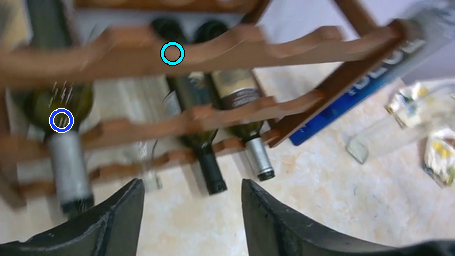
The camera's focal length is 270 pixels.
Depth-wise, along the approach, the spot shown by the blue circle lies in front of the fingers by 87 millimeters.
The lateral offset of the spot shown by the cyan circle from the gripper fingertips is 14 millimeters left.
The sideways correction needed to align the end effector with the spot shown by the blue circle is 112 millimeters left.
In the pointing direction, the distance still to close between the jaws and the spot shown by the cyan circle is 94 millimeters.
